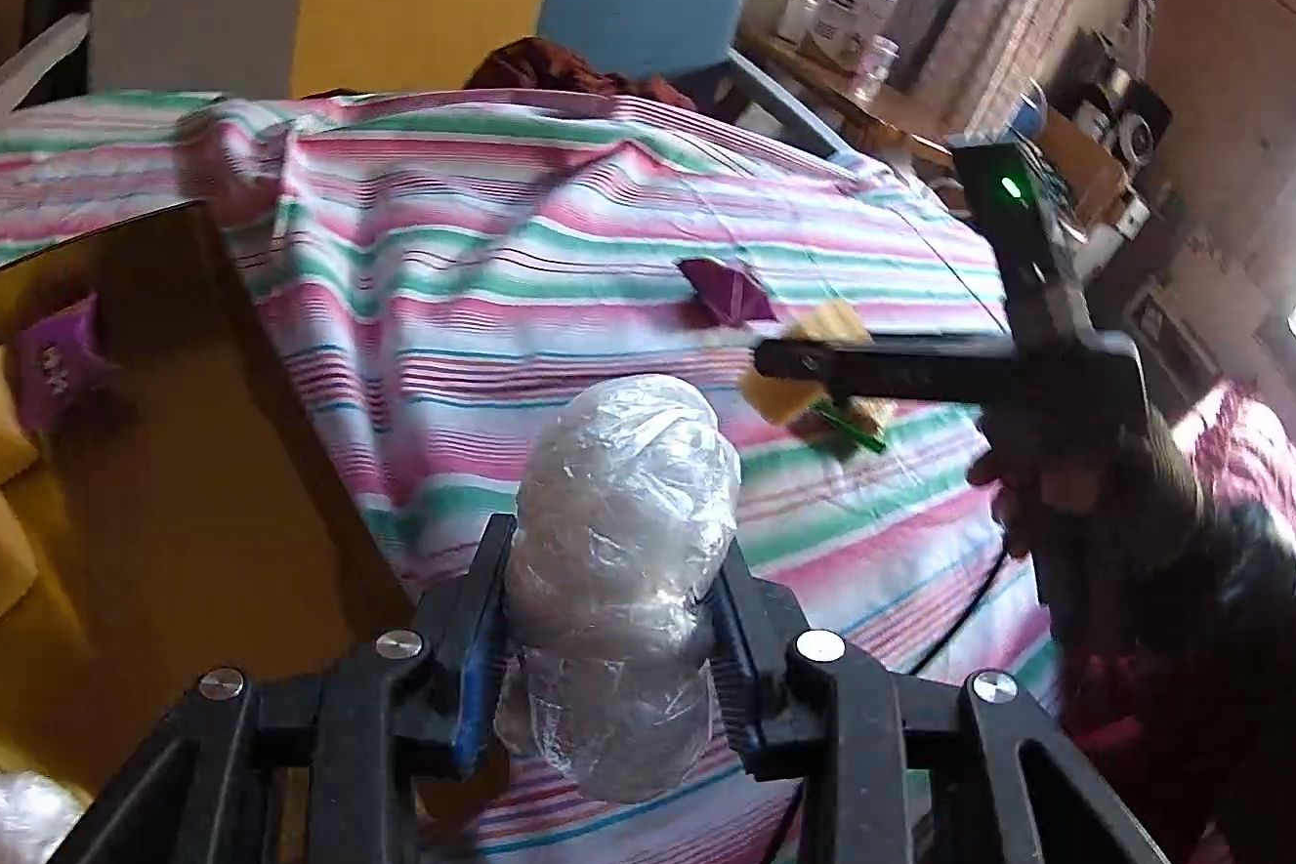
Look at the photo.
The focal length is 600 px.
the white plastic bag at <628, 493> grip opening ... 3.3 cm
sensor-to-striped cloth distance ... 32.6 cm
depth at the white plastic bag at <628, 493> ... 9.7 cm
